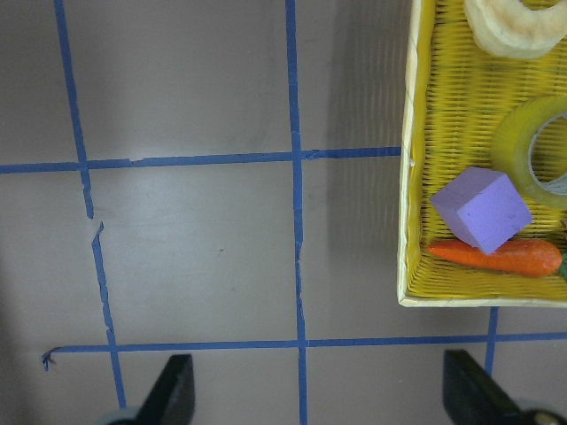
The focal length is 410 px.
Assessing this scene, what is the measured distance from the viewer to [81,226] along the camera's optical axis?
0.484 metres

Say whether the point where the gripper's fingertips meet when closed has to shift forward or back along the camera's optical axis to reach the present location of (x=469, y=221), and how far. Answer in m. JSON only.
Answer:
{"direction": "forward", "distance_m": 0.229}

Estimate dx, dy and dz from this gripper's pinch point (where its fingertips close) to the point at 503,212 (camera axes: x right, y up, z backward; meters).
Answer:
(0.196, 0.059, -0.230)

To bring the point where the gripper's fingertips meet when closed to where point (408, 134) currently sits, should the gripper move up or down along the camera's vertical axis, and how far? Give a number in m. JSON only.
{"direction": "up", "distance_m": 0.131}

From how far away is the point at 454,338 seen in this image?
0.509 meters

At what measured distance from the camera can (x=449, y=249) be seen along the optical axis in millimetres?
441

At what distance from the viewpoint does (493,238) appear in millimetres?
397

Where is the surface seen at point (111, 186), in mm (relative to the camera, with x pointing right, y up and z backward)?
(-198, 32, -469)

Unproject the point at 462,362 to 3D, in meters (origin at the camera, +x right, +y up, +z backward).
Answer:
(0.058, -0.048, -0.133)

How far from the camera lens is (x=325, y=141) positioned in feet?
1.472

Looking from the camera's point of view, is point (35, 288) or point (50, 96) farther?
point (35, 288)

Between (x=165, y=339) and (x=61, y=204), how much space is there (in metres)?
0.206

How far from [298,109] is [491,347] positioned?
376 mm

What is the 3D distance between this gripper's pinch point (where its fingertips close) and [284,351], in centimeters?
37.9

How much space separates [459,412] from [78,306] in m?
0.496

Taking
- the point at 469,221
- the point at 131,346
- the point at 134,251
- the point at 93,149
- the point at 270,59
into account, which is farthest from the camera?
the point at 131,346

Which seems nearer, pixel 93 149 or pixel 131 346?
pixel 93 149

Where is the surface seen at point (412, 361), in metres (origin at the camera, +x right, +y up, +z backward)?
(0.161, -0.187, -0.520)

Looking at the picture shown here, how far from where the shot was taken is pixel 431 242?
458mm

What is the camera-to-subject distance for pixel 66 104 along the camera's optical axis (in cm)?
44.6

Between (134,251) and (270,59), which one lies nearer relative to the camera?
(270,59)

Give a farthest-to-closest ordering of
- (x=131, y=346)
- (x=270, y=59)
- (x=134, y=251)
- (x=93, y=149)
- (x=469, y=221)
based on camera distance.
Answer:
(x=131, y=346), (x=134, y=251), (x=93, y=149), (x=270, y=59), (x=469, y=221)

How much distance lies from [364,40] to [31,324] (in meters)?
0.526

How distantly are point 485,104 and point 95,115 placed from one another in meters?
0.418

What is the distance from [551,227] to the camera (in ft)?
1.503

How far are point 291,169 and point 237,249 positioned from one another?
0.114 meters

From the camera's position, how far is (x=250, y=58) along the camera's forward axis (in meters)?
0.428
